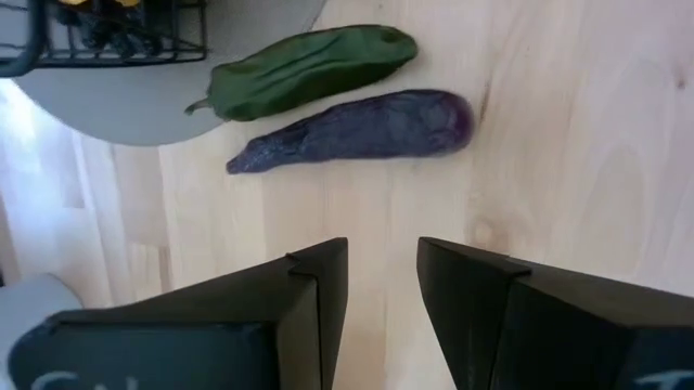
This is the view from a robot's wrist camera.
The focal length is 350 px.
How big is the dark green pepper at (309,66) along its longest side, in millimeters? Around 121 mm long.
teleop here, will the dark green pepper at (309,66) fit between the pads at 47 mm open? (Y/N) Y
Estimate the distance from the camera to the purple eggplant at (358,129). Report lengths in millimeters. Maybe 178 mm.
